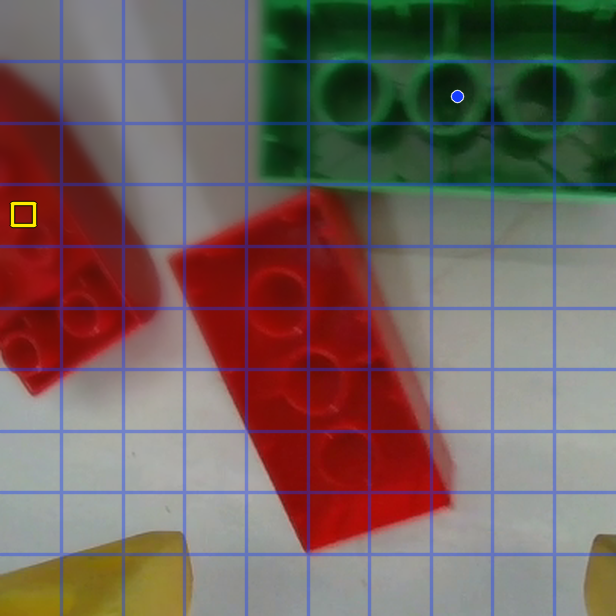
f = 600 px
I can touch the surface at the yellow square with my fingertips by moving 7.2cm left, 4.4cm up and 4.6cm forward.
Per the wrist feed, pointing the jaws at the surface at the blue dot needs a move up.
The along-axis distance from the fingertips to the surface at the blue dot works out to 4.1cm.
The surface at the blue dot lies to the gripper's right.
